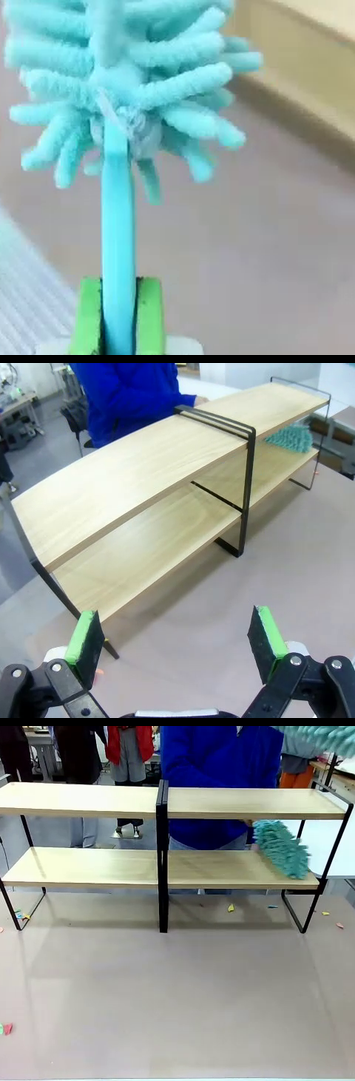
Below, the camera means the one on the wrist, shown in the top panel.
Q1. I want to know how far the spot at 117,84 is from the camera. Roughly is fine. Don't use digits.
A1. eleven centimetres

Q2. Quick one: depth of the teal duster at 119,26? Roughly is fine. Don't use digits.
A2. eleven centimetres

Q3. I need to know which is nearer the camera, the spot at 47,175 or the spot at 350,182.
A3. the spot at 350,182

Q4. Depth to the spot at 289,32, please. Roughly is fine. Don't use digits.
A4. fifty-six centimetres

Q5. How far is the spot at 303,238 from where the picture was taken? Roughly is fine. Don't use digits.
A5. sixty-three centimetres

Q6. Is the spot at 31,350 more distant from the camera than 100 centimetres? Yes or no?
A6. no

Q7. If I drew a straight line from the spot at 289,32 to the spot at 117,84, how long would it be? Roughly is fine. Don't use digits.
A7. fifty centimetres

